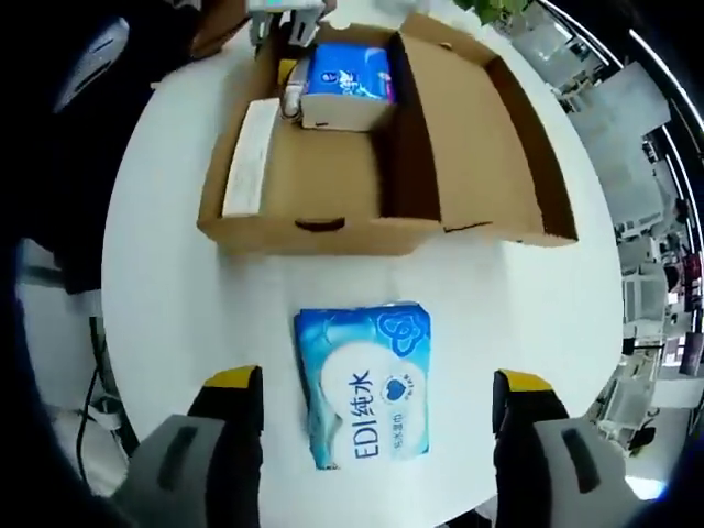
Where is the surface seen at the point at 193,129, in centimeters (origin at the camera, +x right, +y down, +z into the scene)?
(-22.8, -18.1, 19.5)

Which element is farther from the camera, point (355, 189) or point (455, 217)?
point (355, 189)

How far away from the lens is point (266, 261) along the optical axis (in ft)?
0.658

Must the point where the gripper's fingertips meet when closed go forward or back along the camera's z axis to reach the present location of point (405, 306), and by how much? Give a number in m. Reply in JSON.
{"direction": "forward", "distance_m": 0.051}

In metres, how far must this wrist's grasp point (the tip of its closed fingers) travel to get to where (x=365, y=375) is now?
0.026

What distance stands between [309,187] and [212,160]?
0.112 meters

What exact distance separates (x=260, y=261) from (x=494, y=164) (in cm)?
23.5

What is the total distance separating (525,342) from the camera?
0.256m

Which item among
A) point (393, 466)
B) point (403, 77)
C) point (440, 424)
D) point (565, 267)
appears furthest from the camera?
point (565, 267)

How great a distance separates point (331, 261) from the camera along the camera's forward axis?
214 mm

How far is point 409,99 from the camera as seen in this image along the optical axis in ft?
0.571

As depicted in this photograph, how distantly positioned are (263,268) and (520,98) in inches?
14.56

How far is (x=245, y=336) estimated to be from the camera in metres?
0.186

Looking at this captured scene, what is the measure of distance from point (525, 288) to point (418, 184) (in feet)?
0.723

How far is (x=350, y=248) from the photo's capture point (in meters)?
0.182

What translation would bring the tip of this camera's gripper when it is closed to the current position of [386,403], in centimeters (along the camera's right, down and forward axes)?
(0.1, 3.9, 1.5)

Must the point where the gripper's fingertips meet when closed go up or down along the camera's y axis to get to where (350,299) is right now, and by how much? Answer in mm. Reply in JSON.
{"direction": "up", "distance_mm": 26}

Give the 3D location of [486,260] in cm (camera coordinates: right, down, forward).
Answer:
(14.3, -1.0, 25.5)

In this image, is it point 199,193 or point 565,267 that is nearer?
point 199,193

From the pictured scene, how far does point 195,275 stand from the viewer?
0.181 meters

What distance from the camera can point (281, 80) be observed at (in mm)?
218

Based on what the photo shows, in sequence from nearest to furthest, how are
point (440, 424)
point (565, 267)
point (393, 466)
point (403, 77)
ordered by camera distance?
point (393, 466)
point (403, 77)
point (440, 424)
point (565, 267)

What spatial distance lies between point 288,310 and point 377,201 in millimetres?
139

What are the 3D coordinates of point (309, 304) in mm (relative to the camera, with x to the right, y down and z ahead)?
(-53, 33, 204)

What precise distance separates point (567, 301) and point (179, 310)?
1.797 ft

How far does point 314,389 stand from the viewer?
0.146 m

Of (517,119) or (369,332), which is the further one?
(517,119)
